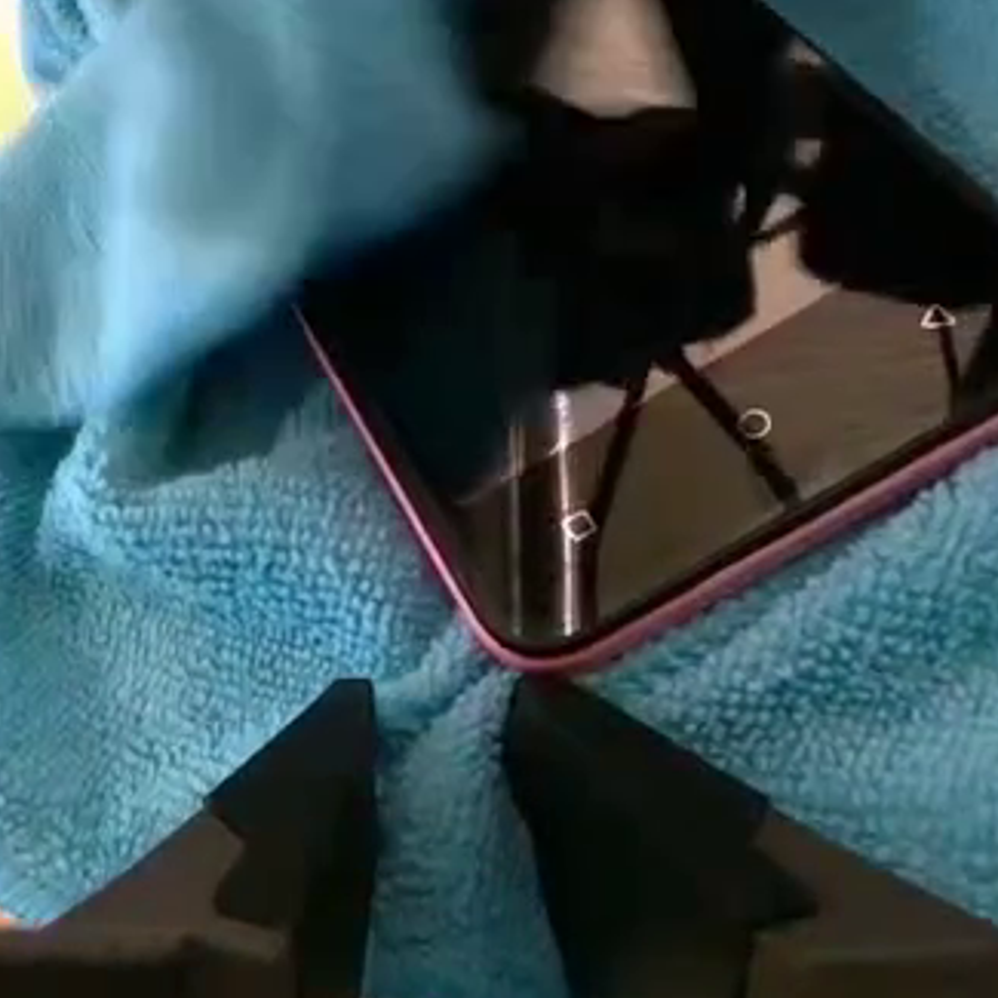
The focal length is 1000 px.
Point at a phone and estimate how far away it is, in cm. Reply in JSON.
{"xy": [698, 339], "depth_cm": 11.4}
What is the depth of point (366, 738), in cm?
9.0
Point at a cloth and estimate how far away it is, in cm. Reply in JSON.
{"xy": [78, 548], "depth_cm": 12.9}
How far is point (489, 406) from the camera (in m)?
0.118
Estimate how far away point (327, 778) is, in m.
0.079
